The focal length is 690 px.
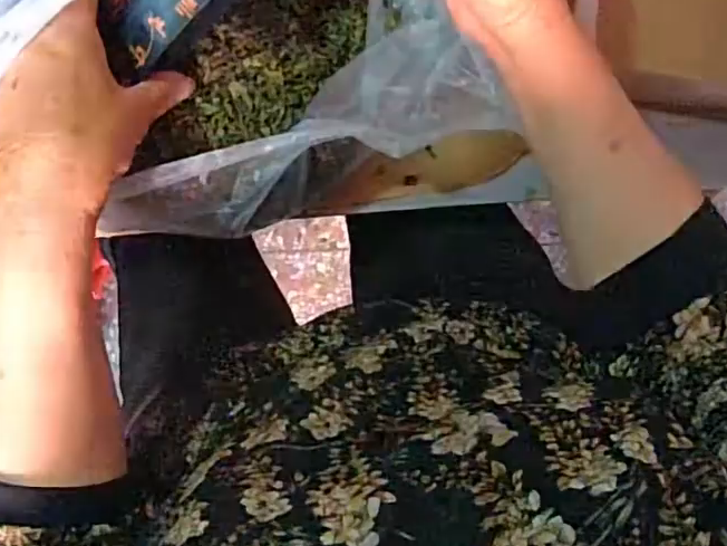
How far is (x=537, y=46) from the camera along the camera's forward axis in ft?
0.943

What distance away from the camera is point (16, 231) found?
260mm

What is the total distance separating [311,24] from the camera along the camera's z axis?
15.96 inches

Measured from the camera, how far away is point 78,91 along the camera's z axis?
0.888 ft

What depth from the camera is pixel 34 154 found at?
0.261 m

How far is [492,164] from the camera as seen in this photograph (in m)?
0.455

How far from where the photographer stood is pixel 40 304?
26.5cm

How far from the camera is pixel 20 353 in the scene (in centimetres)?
26.7
